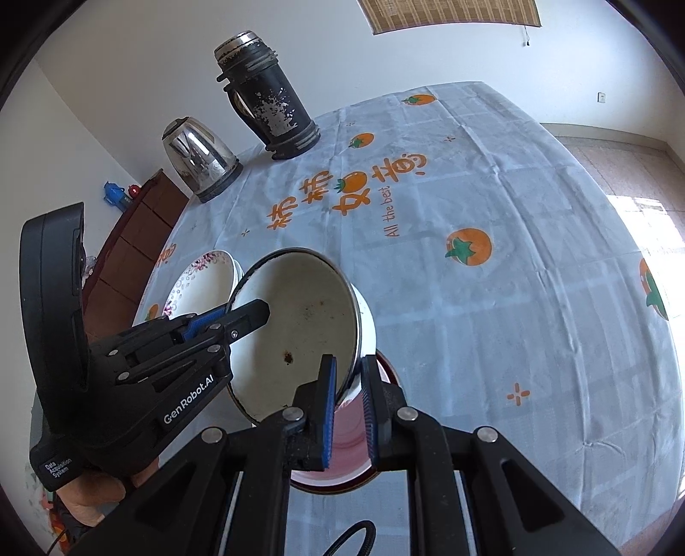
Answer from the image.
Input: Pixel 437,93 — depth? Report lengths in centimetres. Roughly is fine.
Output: 50 centimetres.
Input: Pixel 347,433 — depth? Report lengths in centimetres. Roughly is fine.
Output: 21 centimetres.
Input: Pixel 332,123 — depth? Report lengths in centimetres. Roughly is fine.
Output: 58 centimetres.
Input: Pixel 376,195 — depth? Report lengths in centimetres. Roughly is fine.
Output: 36 centimetres.
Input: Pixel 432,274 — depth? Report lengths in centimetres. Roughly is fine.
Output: 27 centimetres.
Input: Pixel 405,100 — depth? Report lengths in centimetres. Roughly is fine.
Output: 52 centimetres.
